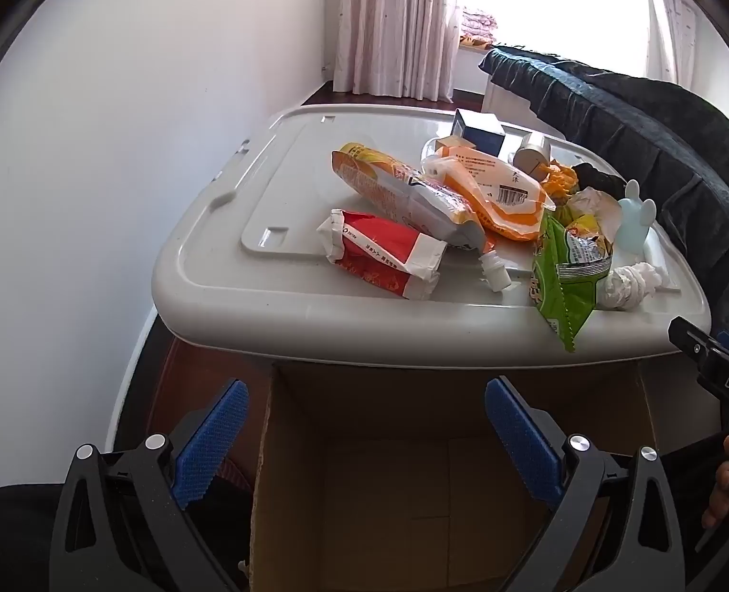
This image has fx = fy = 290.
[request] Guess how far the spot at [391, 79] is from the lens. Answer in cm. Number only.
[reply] 158.2
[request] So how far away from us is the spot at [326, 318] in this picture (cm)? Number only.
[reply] 17.2
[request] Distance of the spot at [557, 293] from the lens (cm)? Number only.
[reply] 14.6
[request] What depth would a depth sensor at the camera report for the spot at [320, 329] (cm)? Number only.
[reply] 17.0
